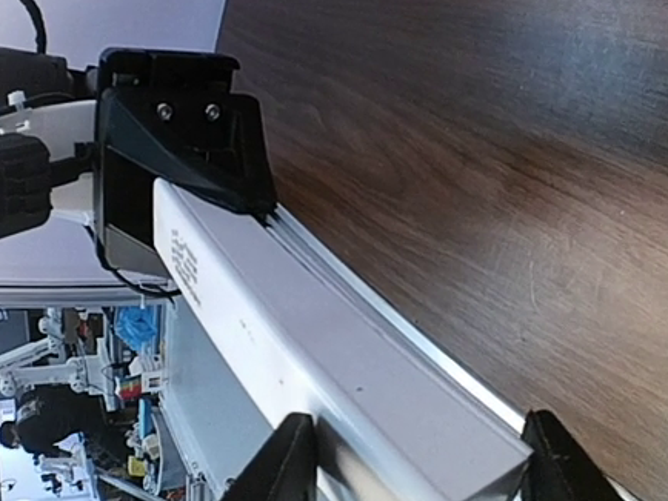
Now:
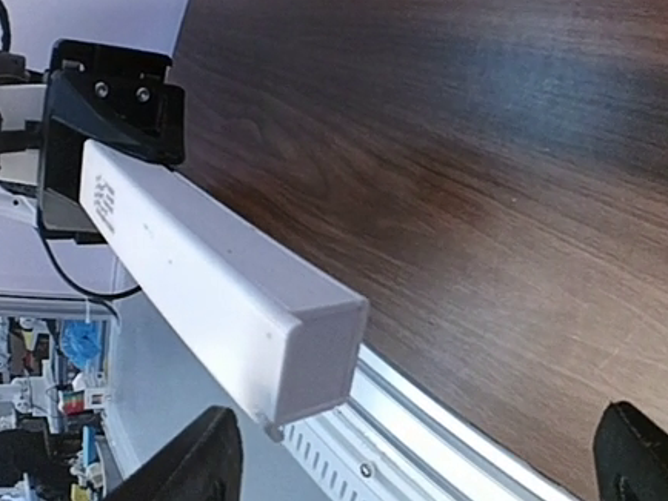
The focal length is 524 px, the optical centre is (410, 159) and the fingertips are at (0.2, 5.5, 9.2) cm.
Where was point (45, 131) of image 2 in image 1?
[100, 156]
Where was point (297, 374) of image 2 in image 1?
out of view
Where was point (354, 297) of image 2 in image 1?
[516, 448]
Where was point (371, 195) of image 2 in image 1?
[454, 196]
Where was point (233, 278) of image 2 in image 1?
[379, 447]
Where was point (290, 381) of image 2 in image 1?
out of view
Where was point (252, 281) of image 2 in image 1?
[403, 452]
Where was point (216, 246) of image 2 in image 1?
[342, 381]
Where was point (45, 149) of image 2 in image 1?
[102, 177]
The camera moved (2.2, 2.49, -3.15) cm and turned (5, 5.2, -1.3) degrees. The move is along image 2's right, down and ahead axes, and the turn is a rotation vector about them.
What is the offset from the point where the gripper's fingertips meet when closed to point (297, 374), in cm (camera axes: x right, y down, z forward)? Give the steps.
Match in image 1: out of view, so can't triangulate
Estimated depth ≈ 9.2 cm
Right of the camera ≈ -2.1 cm
Down from the camera ≈ 4.1 cm
From the fingertips = (right, down, depth) - fingertips = (-2.1, 4.1, 9.2) - (0.2, 5.5, 9.2) = (-2.3, -1.4, 0.0) cm
Between the fingers? maybe
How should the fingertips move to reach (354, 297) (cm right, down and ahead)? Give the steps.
Match in image 1: (516, 448)
Lens distortion: too large to triangulate
Estimated depth ≈ 10.5 cm
Right of the camera = (x - centre x) · depth / focal length = (354 - 410) · 10.5 / 524 = -1.1 cm
Down from the camera = (y - centre y) · depth / focal length = (297 - 159) · 10.5 / 524 = 2.8 cm
From the fingertips = (right, down, depth) - fingertips = (-1.1, 2.8, 10.5) - (0.2, 5.5, 9.2) = (-1.3, -2.7, 1.3) cm
Between the fingers? no
